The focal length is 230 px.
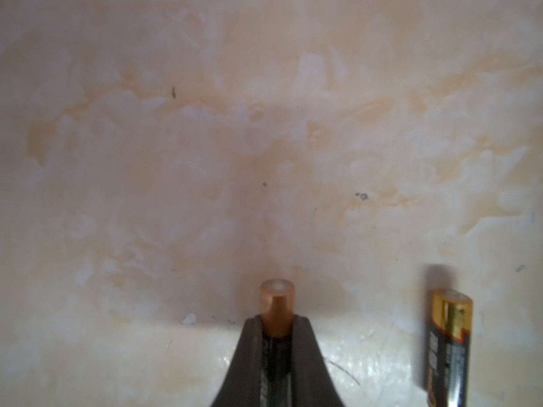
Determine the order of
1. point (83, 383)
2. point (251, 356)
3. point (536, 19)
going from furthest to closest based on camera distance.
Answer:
point (83, 383) > point (536, 19) > point (251, 356)

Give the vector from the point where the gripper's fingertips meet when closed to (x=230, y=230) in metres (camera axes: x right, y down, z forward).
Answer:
(-0.021, -0.037, 0.015)

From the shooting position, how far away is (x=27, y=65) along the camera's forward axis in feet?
0.375

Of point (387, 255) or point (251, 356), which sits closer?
point (251, 356)

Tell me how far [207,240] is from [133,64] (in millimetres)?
88

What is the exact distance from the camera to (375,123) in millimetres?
104

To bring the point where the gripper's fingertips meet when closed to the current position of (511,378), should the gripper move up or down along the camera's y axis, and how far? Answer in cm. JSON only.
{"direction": "down", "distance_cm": 2.7}

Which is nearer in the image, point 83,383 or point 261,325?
point 261,325

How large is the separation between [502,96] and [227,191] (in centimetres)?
13.1

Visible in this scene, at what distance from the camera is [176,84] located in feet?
0.360

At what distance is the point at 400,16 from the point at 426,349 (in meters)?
0.144

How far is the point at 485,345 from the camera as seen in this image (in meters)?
0.105

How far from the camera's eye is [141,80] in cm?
11.1

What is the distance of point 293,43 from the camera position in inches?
4.15

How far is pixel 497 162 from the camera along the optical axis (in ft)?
0.333

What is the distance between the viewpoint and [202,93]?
0.358ft

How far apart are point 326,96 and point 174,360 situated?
0.142 meters

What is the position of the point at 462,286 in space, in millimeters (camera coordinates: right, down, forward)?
(88, 36, 104)

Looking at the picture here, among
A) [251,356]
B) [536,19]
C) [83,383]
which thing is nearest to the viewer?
[251,356]

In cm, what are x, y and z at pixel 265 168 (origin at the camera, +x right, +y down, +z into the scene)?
(-0.3, -1.6, 10.9)

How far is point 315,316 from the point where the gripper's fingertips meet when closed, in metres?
0.024

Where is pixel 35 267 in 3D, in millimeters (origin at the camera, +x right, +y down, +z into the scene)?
(-121, 30, 119)

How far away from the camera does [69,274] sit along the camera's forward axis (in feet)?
0.386

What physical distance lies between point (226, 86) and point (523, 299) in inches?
6.52

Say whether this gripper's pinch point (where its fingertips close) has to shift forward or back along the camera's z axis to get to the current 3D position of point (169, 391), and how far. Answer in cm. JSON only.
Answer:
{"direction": "forward", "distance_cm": 2.1}

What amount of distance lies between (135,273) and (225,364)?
2.42 inches

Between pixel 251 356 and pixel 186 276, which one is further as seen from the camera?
pixel 186 276
